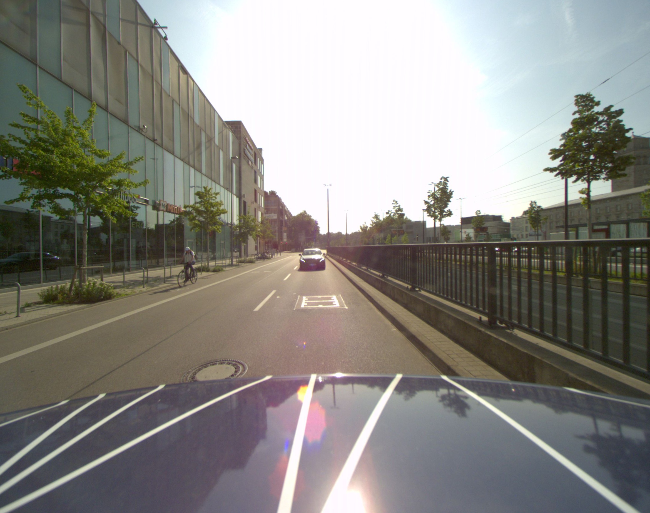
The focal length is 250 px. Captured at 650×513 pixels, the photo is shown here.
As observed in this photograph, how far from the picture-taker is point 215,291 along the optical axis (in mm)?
10198

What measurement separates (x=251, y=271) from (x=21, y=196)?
40.5 feet

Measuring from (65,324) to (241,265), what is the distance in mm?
17897

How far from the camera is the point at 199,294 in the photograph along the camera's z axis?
964cm

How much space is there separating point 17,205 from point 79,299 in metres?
3.13

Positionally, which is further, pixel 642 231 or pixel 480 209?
pixel 480 209

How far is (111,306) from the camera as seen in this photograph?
25.6ft

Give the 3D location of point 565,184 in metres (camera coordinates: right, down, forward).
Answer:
(9.96, -3.02, 10.87)

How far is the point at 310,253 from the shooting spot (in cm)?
2088

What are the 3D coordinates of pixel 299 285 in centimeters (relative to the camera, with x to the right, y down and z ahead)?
(-114, 127, 1121)

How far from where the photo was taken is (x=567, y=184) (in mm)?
10876

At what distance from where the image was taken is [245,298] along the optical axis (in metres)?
8.69

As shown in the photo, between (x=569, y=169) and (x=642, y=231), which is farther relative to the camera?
(x=642, y=231)

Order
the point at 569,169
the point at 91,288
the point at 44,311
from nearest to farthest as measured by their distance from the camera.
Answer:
the point at 44,311 → the point at 91,288 → the point at 569,169

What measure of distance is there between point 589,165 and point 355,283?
27.4 feet

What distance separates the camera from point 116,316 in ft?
21.7

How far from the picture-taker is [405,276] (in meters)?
6.00

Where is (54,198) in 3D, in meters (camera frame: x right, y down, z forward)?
(-8.10, -1.72, 7.15)

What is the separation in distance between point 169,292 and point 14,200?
17.8 ft

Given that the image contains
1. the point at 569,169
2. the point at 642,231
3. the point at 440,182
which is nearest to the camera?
the point at 569,169

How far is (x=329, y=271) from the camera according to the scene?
16901 millimetres

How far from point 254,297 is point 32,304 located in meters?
6.98

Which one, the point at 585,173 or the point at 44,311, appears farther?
the point at 585,173
